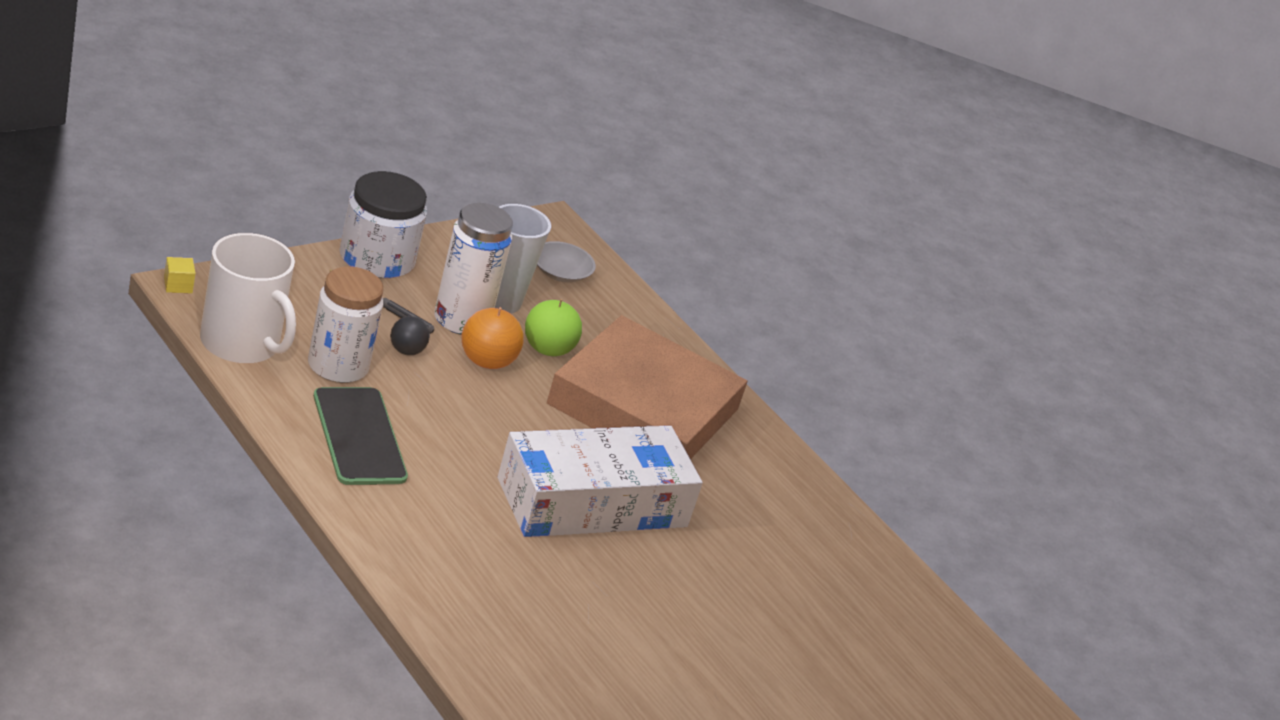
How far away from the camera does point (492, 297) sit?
2.291 metres

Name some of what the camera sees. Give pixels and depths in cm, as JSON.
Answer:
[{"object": "jar", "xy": [346, 324], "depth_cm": 213.9}, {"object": "mug", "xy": [248, 299], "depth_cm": 212.9}]

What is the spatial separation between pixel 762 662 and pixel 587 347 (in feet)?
1.460

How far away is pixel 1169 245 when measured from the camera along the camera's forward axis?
4.387 m

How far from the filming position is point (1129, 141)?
15.556 ft

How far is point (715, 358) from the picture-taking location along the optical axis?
94.39 inches

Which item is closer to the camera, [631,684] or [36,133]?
[631,684]

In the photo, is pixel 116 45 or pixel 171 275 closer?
pixel 171 275

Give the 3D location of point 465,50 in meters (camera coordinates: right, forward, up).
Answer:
(-0.362, 4.312, 0.642)

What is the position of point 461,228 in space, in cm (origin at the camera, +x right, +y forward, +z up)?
(-19.2, 224.2, 14.2)

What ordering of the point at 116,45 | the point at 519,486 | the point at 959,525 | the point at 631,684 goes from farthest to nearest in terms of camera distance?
the point at 116,45 > the point at 959,525 > the point at 519,486 > the point at 631,684

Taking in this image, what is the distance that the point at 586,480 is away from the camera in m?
2.061

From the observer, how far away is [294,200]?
3710 millimetres

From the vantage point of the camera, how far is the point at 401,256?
2345 mm

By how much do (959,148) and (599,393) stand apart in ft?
8.060

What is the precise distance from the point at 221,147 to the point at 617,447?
1.890 meters

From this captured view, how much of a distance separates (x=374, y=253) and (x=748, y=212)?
181.5cm

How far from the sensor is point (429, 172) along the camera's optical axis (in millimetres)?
3896
